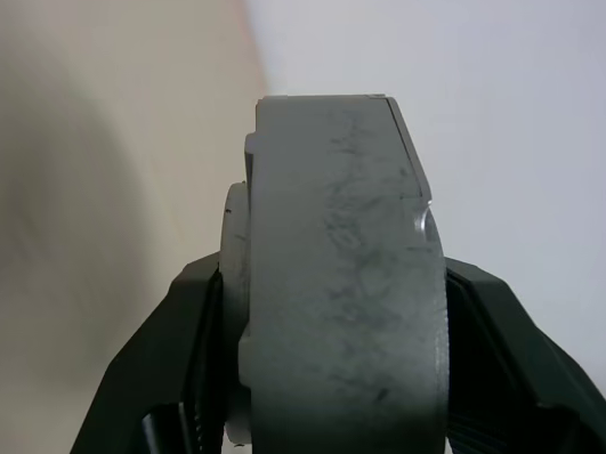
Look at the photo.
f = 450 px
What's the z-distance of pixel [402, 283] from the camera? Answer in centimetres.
6.7 centimetres
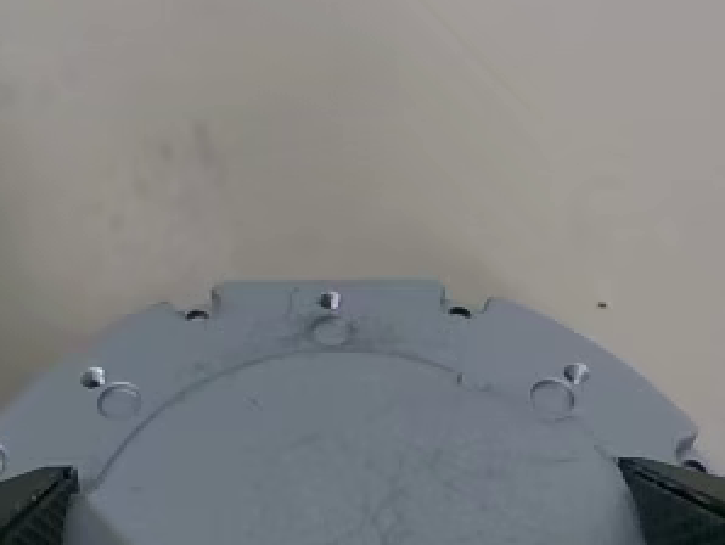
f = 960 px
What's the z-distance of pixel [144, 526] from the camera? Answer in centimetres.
8.7 centimetres
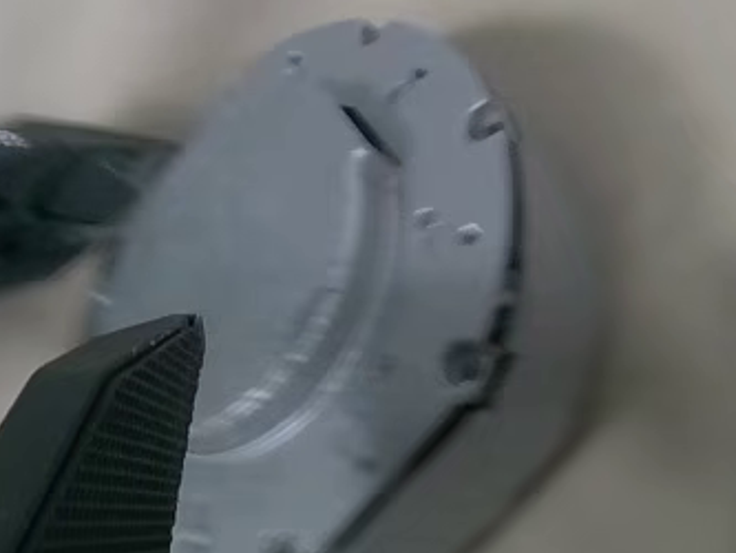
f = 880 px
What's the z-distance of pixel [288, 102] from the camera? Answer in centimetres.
14.1 centimetres
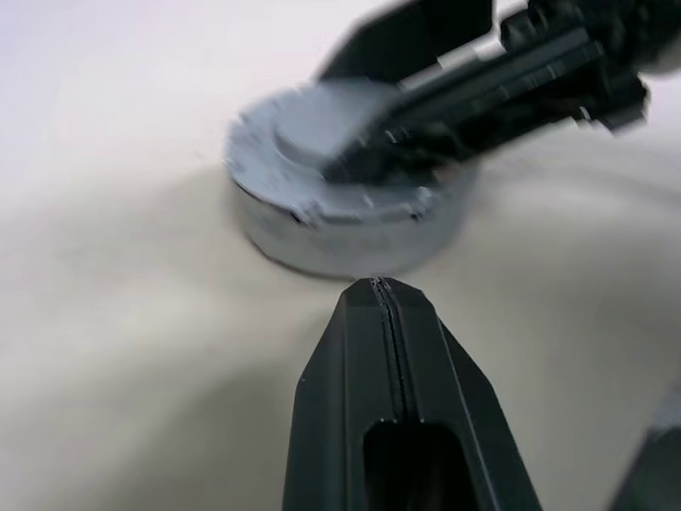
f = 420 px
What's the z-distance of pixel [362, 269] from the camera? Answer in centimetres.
13.5 centimetres
